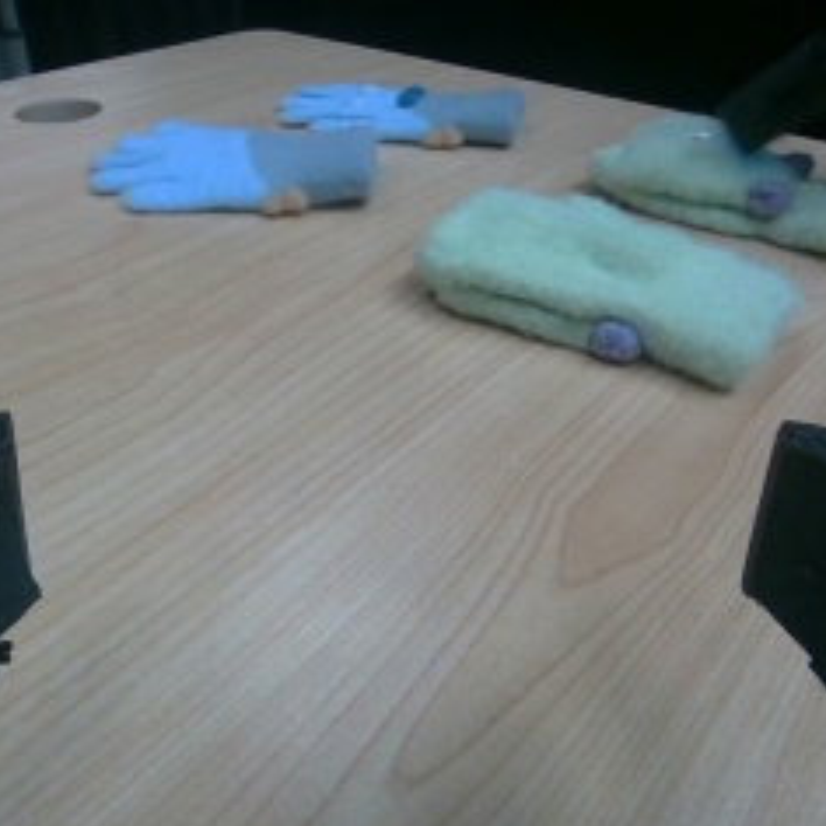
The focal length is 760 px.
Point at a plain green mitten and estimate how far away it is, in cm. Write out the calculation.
Pixel: (677, 169)
Edges: (735, 234), (763, 151)
Span in pixels = √((763 - 735)² + (234 - 151)²) = 88 px
Physical span ≈ 3.4 cm
Depth = focal length · physical span / span in pixels = 760 · 3.4 / 88 = 29.4 cm
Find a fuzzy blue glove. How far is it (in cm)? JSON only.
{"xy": [187, 166], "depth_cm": 34.2}
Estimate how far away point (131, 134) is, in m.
0.37
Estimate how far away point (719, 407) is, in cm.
21.7
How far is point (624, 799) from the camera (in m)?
0.13
